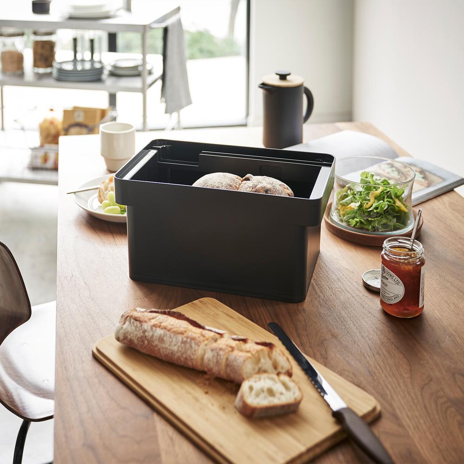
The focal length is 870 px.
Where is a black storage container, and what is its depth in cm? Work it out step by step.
Position in the image: (224, 219)
Endpoints: (116, 201), (319, 228)
Size in the image = sqrt((319 - 116)^2 + (228 - 201)^2) = 205 px
Physical size: about 30.6 cm
Depth = focal length * physical size / size in the image = 870 * 30.6 / 205 = 129.9 cm
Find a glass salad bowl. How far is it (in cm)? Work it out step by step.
Position in the image: (373, 195)
Endpoints: (335, 178), (413, 214)
Size in the image = sqrt((413 - 335)^2 + (214 - 178)^2) = 86 px
Physical size: about 14.8 cm
Depth = focal length * physical size / size in the image = 870 * 14.8 / 86 = 149.7 cm
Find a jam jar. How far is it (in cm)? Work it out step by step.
Position in the image: (402, 277)
Endpoints: (401, 237), (403, 316)
Size in the image = sqrt((403 - 401)^2 + (316 - 237)^2) = 79 px
Physical size: about 11.3 cm
Depth = focal length * physical size / size in the image = 870 * 11.3 / 79 = 124.4 cm
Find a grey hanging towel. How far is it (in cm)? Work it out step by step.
Position in the image: (175, 69)
Endpoints: (174, 20), (175, 111)
Size in the image = sqrt((175 - 174)^2 + (111 - 20)^2) = 91 px
Physical size: about 33.6 cm
Depth = focal length * physical size / size in the image = 870 * 33.6 / 91 = 321.2 cm
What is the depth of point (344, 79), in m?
4.269
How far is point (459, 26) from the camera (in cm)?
299.2
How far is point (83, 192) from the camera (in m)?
1.673
